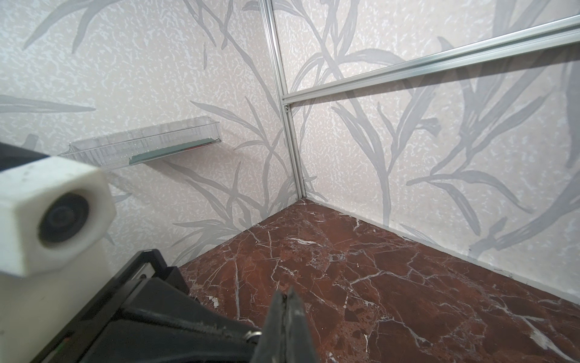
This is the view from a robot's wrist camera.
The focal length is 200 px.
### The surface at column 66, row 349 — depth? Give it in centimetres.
9 centimetres

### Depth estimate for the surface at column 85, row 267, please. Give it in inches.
4 inches

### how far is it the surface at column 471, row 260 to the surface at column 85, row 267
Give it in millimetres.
639 millimetres

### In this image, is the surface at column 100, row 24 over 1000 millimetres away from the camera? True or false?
false

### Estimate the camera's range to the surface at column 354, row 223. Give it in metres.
0.65 metres

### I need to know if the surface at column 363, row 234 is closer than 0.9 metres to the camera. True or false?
true

